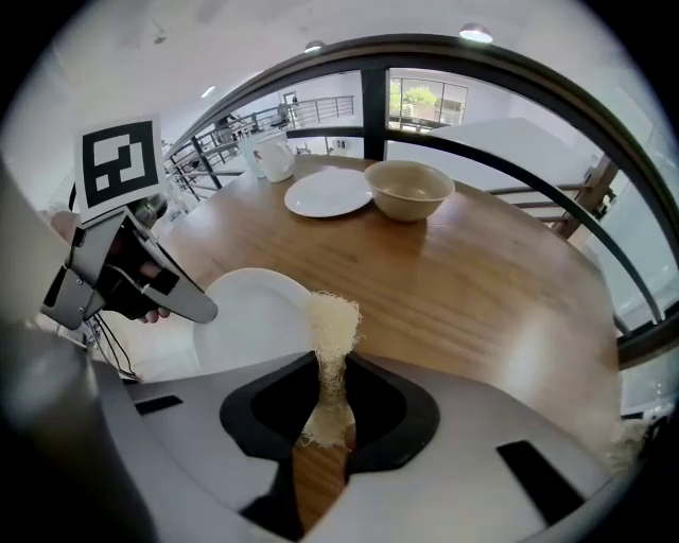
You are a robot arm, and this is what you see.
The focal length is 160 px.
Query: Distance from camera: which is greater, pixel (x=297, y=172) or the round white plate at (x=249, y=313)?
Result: Pixel (x=297, y=172).
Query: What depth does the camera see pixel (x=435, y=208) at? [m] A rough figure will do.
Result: 0.17 m, roughly.
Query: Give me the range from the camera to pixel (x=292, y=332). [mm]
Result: Approximately 137 mm.
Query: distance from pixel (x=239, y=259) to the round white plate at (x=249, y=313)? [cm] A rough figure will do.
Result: About 9 cm apart.
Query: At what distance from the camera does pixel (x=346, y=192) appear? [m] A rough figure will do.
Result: Close to 0.25 m.
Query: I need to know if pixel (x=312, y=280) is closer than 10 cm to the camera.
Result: No.
